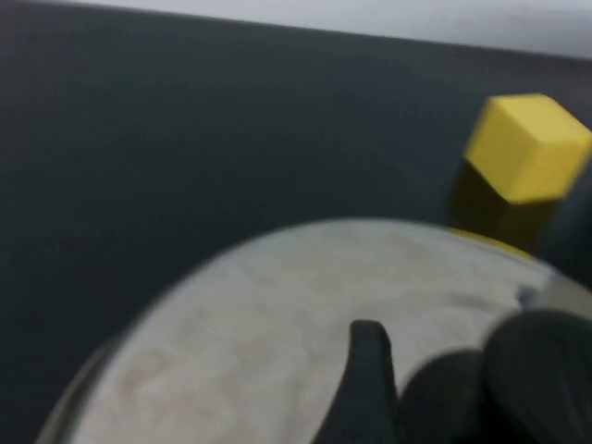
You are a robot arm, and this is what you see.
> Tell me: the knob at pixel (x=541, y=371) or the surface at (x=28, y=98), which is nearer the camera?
The knob at pixel (x=541, y=371), by the look of it.
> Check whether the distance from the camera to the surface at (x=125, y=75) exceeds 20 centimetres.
Yes
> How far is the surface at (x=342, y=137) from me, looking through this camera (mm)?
Looks like 302 millimetres.
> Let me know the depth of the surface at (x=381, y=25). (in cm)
That's 41.5 centimetres.
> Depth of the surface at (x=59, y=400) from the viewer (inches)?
Roughly 6.3 inches from the viewpoint.
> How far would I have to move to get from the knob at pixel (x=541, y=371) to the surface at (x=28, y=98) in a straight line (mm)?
Roughly 257 millimetres.
